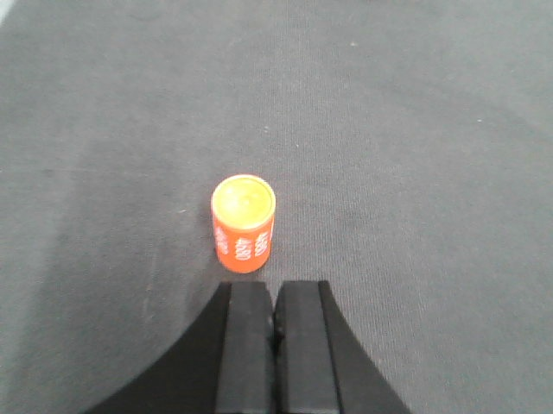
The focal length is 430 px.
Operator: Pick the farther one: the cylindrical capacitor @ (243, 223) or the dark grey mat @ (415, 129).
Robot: The dark grey mat
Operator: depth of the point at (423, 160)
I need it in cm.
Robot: 42.4 centimeters
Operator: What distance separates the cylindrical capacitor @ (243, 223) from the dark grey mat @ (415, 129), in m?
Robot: 0.245 meters
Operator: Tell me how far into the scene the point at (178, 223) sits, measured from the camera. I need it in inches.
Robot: 14.8 inches
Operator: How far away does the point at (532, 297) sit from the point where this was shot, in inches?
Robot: 13.7 inches
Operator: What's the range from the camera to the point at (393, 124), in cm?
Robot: 44.9 centimeters
